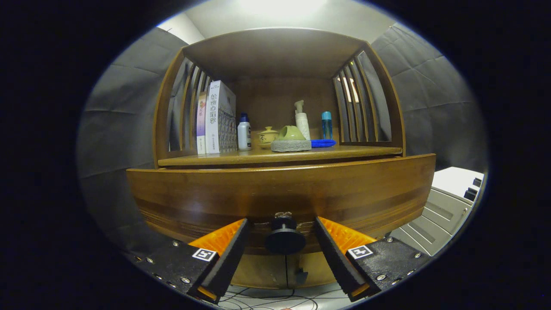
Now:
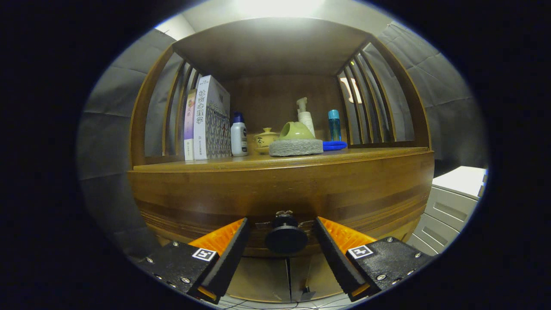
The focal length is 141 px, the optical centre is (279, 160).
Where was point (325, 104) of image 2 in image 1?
[320, 106]
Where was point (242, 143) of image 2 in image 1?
[247, 140]
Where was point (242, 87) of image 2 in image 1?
[246, 88]
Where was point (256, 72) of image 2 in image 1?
[259, 74]
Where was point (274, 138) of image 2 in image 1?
[275, 136]
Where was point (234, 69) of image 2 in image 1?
[239, 72]
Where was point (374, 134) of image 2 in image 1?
[360, 134]
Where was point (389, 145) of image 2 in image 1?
[371, 143]
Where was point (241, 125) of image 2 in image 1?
[246, 124]
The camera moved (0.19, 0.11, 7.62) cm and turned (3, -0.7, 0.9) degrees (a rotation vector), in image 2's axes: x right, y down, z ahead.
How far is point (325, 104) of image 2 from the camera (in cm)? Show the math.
Same point in image 1: (320, 106)
Lens distortion: too large to triangulate
Depth ≈ 48.7 cm
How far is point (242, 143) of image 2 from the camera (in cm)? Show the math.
Same point in image 1: (247, 140)
Lens distortion: small
With the camera's turn undone = (247, 140) rotated by (-3, 0.7, -0.9) degrees = (249, 148)
Disparity in x = 249 - 242 = 7 px, too small to triangulate
Depth ≈ 36.1 cm
